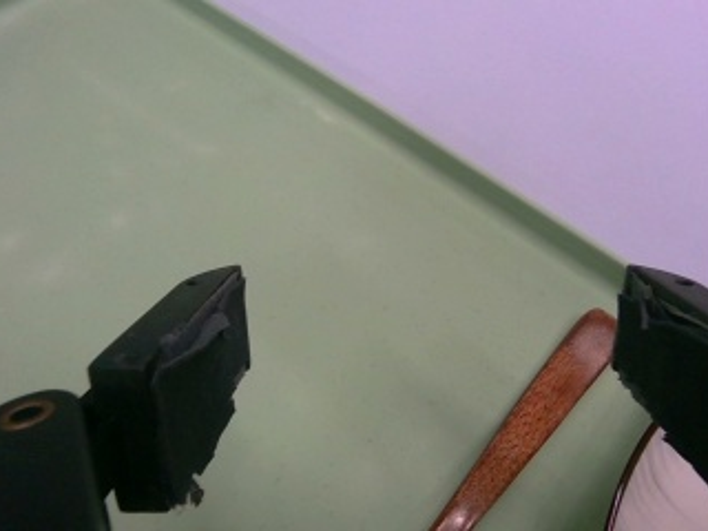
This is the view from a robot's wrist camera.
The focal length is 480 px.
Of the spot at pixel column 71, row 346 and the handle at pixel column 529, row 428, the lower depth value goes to the handle at pixel column 529, row 428.
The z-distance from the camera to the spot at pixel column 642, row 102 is 22.4 cm.
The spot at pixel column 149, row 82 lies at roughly 24.3 cm from the camera.
